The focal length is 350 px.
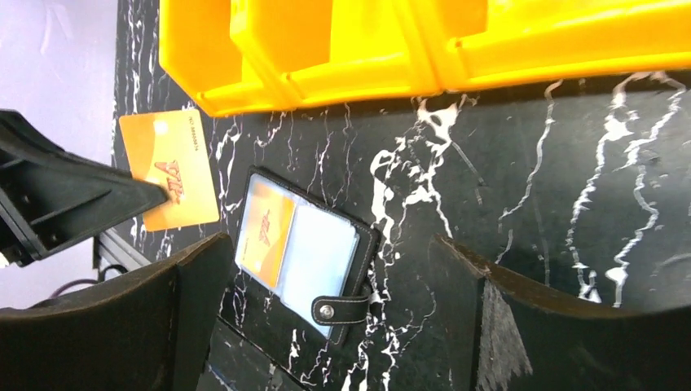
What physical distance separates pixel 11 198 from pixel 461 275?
0.268m

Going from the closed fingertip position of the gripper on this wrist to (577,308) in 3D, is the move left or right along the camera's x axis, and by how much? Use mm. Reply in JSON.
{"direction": "right", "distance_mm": 52}

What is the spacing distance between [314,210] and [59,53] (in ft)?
1.843

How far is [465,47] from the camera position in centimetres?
16.4

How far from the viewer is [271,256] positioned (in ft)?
1.052

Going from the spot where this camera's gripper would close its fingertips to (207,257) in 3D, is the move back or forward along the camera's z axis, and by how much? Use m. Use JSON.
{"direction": "back", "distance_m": 0.026}

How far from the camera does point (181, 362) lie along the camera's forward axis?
10.3 cm

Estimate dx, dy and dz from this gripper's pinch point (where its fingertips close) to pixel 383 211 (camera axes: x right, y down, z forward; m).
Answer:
(0.034, -0.009, 0.104)

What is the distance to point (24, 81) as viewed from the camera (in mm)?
536

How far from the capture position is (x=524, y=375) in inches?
2.82

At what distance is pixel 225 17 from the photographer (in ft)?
1.098

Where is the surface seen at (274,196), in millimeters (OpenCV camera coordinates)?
(-64, -2, 315)

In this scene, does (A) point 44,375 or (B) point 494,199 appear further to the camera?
(B) point 494,199

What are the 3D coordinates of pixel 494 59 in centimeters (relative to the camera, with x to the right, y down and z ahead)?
(6.9, -6.5, 16.3)

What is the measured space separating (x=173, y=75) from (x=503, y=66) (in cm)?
27.2

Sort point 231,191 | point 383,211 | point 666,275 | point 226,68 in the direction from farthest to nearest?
point 231,191 → point 226,68 → point 383,211 → point 666,275

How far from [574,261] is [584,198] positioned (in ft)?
0.106

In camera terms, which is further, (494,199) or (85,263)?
(85,263)

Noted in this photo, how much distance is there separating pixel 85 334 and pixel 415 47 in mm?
170

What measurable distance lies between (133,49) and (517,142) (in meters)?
0.583

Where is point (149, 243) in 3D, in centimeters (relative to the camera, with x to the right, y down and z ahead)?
(-29.4, 6.7, 52.4)

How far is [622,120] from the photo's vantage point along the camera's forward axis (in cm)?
16.5

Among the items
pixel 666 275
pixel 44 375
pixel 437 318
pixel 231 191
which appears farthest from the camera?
pixel 231 191

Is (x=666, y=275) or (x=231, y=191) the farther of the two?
(x=231, y=191)

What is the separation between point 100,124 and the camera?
2.038 feet

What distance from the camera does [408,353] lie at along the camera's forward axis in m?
0.243

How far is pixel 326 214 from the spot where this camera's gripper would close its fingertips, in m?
0.129
